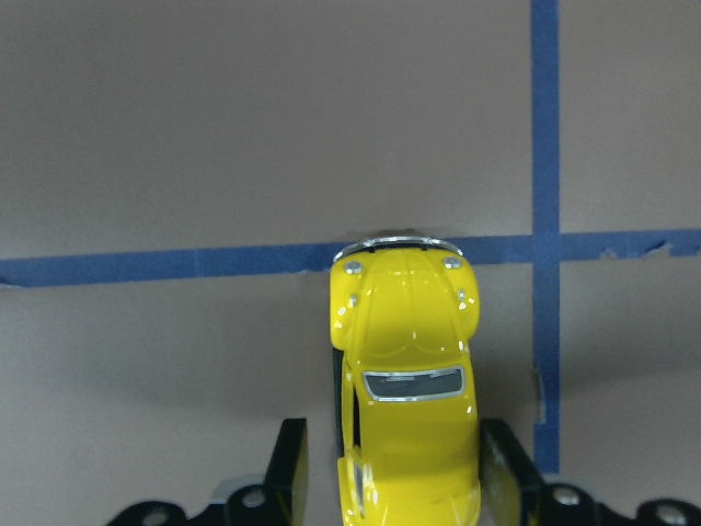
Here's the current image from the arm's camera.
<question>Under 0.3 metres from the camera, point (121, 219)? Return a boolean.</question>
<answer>True</answer>
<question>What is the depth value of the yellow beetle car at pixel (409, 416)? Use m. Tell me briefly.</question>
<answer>0.137 metres or so.</answer>
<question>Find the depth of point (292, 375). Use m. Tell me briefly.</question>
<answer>0.175 metres.</answer>
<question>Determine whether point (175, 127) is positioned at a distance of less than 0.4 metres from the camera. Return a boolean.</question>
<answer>True</answer>
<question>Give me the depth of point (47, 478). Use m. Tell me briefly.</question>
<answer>0.173 metres or so.</answer>
